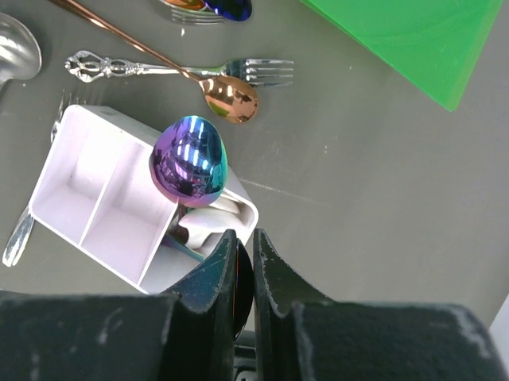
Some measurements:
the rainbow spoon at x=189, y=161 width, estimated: 4 cm
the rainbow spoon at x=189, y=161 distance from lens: 16 cm
